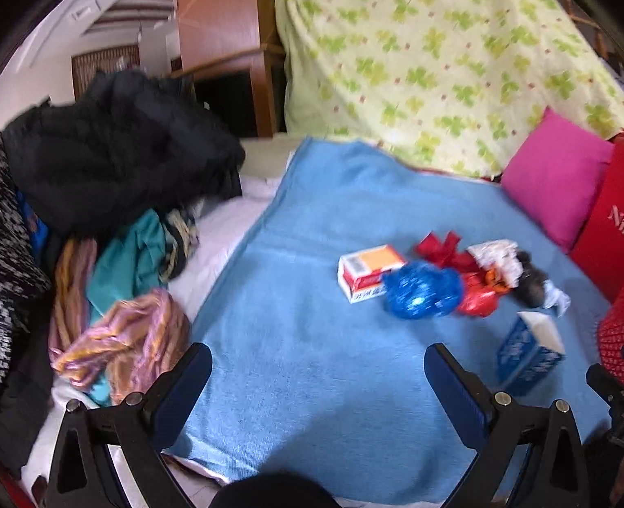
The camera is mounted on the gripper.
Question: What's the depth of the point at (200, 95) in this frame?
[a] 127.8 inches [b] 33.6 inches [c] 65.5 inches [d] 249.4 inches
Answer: [b]

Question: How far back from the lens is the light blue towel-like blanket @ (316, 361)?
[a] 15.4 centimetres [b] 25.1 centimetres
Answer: [b]

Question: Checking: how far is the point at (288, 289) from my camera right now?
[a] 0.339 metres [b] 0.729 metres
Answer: [a]

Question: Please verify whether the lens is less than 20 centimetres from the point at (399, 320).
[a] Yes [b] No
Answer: [b]

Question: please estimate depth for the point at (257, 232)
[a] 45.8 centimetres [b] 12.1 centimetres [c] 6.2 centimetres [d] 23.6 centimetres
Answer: [a]

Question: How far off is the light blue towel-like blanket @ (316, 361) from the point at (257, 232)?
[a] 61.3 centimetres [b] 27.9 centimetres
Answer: [b]

